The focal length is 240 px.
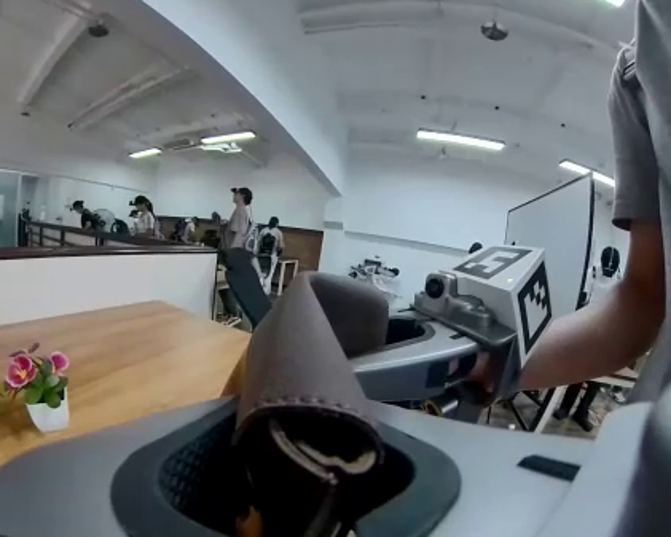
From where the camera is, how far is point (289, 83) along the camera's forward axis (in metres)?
1.941

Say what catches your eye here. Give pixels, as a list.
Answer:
- folded strap (303, 359)

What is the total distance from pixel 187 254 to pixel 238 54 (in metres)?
1.391

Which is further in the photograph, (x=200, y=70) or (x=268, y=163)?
(x=268, y=163)

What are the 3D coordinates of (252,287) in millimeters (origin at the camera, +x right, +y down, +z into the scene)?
(-568, 134, 1586)

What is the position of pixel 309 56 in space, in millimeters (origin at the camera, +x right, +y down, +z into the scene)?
(-163, -2373, 2196)

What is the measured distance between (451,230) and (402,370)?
4594 mm

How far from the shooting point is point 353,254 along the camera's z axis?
4.610 meters

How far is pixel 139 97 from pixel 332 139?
11.054 ft

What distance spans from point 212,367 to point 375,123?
434.5 centimetres

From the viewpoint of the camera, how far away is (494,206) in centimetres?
403.4

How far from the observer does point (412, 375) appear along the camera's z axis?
0.147 meters

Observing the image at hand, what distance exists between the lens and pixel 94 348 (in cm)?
43.9

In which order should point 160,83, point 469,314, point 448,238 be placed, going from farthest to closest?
point 448,238, point 160,83, point 469,314

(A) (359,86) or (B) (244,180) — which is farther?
(B) (244,180)

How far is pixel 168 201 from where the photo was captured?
16.753 ft

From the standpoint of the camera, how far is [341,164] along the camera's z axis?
408.5 cm

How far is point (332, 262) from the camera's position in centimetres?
470.5
